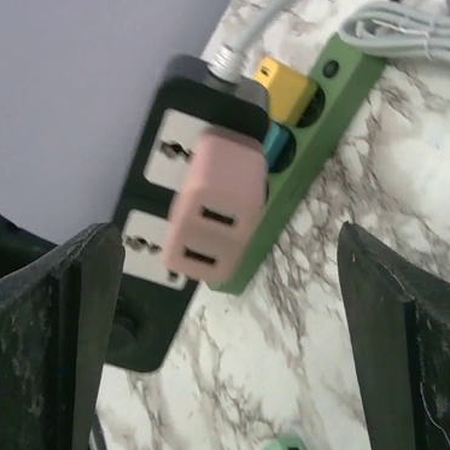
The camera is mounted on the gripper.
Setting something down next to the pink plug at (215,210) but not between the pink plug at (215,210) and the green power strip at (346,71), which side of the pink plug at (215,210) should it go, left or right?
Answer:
left
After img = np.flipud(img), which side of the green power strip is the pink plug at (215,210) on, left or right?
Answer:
left
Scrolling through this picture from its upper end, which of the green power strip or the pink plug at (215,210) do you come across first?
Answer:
the green power strip
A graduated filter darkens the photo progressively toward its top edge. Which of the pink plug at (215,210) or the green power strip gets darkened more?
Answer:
the green power strip
